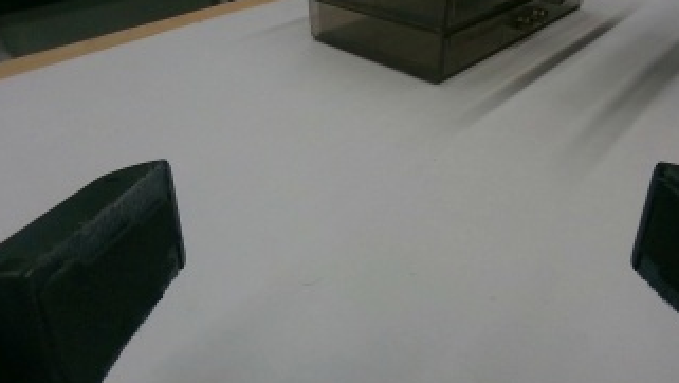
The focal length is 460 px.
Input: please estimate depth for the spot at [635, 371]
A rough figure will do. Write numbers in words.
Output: one hundred forty-two millimetres
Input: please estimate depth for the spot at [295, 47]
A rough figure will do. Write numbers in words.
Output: three hundred eighty-seven millimetres
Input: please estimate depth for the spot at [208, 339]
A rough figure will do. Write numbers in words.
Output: one hundred sixty-six millimetres
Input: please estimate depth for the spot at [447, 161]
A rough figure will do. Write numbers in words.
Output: two hundred forty-four millimetres
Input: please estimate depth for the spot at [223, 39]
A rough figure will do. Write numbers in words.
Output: four hundred nine millimetres
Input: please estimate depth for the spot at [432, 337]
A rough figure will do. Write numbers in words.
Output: one hundred fifty-nine millimetres
